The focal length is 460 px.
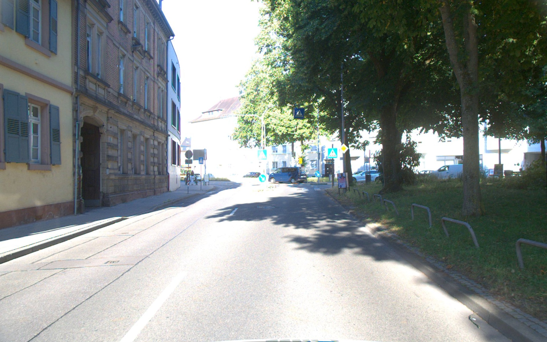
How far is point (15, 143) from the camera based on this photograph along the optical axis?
1269cm

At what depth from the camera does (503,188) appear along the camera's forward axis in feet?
50.0

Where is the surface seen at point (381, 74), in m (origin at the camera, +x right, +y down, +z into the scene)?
(4.97, -4.29, 22.15)

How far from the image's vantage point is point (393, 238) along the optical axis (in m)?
9.95

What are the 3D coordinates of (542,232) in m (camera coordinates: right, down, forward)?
(5.00, 1.15, 8.69)

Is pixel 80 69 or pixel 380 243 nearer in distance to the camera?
pixel 380 243

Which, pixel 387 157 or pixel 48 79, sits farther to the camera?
pixel 387 157

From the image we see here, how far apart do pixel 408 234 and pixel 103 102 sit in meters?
14.1

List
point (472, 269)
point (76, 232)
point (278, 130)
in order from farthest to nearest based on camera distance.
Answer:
point (278, 130)
point (76, 232)
point (472, 269)

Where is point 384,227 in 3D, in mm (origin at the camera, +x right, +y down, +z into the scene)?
(2712, 1444, 11751)

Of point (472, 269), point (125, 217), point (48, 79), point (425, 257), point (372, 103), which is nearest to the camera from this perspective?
point (472, 269)

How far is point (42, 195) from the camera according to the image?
47.2 feet

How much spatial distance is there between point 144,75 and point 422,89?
16078 millimetres

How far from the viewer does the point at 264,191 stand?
33.0m

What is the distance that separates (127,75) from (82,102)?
6.64 m

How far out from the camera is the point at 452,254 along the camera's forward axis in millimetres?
7544

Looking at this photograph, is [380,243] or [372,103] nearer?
[380,243]

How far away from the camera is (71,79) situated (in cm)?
1659

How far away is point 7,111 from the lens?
1238 cm

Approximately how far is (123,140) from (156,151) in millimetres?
7073

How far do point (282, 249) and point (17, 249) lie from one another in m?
5.42

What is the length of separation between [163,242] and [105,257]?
1.73 m

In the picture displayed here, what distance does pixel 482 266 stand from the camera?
6.63m
